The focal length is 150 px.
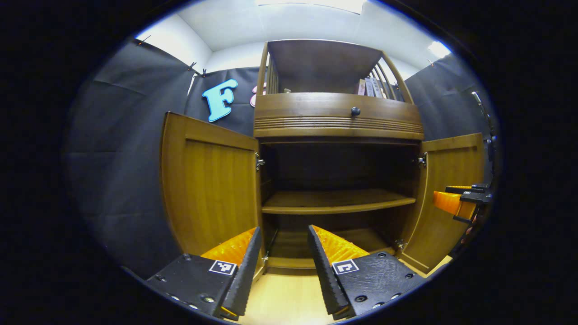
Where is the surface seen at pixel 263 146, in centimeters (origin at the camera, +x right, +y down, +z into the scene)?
(-7.6, -6.4, 45.2)

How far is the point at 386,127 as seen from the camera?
1.075 ft

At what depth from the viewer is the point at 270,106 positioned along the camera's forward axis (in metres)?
0.361

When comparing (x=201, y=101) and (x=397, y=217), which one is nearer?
(x=397, y=217)

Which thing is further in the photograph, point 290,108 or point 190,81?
point 190,81

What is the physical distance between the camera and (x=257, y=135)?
1.167 ft

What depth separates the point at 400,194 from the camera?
0.422 metres

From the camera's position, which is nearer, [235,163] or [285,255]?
[235,163]

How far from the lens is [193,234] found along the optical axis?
152 millimetres

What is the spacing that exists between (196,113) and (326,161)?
87.8cm

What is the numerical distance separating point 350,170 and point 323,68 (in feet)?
2.255

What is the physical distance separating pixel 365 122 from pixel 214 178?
387 mm

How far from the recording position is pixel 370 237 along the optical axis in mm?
554

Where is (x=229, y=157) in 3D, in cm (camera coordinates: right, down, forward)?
(-11.2, -1.4, 26.2)

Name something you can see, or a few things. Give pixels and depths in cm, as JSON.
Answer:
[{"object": "shoe cabinet", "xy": [338, 121], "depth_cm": 34.3}]

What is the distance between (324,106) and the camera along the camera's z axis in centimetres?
34.8

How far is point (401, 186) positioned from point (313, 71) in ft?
2.670

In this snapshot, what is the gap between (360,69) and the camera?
1.914 feet
